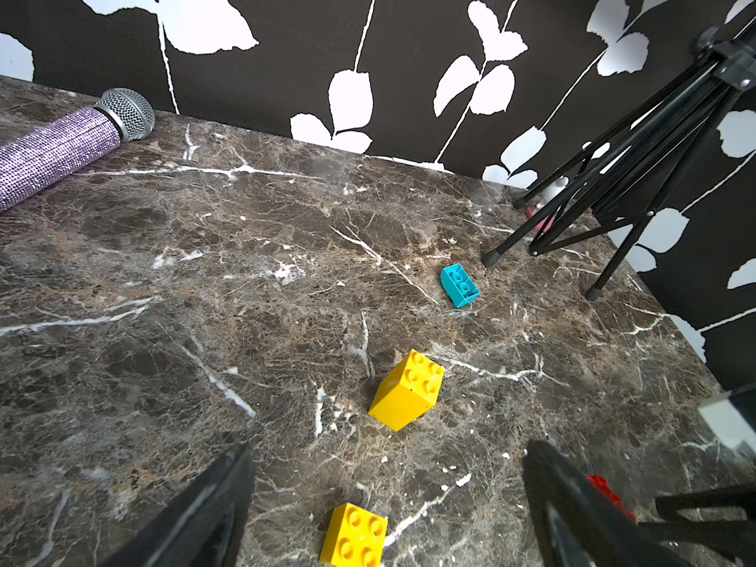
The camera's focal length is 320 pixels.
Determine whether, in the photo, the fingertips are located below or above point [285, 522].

Above

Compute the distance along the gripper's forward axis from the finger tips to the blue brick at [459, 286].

29.9 cm

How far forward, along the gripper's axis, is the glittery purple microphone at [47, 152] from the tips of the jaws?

24.2 cm

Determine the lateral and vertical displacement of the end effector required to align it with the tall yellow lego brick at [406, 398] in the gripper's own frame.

Right 1.8 cm, then down 10.6 cm

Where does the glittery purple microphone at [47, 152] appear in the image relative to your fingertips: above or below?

Above

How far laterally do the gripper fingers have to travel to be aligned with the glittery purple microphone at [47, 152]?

Left 30.6 cm

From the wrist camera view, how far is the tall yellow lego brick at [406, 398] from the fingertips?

16.1 cm

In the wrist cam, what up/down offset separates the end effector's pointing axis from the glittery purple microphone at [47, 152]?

Up 5.1 cm

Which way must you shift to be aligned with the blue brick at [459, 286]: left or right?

Right

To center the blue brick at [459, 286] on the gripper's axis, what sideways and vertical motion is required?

Right 9.8 cm, then down 11.0 cm

